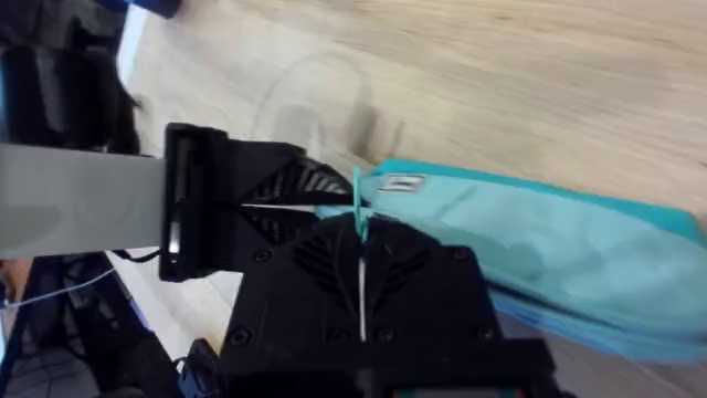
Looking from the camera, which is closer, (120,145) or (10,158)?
(10,158)

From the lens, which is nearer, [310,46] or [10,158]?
[10,158]

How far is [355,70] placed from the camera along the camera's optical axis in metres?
0.390

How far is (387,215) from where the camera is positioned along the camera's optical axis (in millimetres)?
250

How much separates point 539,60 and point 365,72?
15.7 cm

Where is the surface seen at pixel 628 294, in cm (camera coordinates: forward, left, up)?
(17.8, -11.9, -4.5)

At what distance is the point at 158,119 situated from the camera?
2.062 ft

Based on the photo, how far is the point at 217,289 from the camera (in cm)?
48.9

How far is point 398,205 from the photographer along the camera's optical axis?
0.856 ft

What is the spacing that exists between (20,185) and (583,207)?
286 millimetres

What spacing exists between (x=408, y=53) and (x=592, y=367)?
0.272 m

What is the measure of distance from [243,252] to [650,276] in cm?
22.0

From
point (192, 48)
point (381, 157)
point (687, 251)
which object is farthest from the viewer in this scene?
point (192, 48)

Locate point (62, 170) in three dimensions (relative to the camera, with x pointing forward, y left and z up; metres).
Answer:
(0.215, 0.158, 0.012)

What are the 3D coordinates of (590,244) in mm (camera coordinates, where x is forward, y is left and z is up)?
(195, -112, -25)

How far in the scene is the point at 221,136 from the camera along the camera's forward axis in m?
0.266

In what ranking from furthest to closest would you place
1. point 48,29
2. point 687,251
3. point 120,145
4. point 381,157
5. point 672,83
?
point 48,29, point 381,157, point 120,145, point 672,83, point 687,251

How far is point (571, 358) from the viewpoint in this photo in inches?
9.98

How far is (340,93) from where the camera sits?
0.398 metres

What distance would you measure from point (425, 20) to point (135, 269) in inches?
21.84

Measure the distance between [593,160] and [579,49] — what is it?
77 millimetres

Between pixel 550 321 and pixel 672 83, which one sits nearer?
pixel 550 321

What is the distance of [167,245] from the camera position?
0.250m
